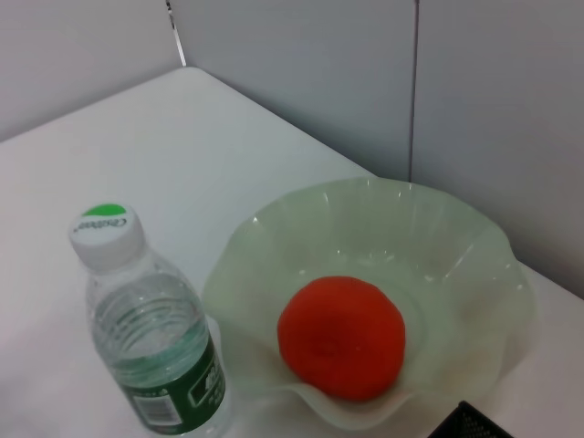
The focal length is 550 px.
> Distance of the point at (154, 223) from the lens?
53.0 centimeters
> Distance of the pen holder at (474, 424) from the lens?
25.2 centimeters
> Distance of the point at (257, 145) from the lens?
61.2 centimeters
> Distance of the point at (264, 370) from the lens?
36.3 centimeters
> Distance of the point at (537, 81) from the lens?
38.2 centimeters
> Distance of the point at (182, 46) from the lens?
76.2 centimeters
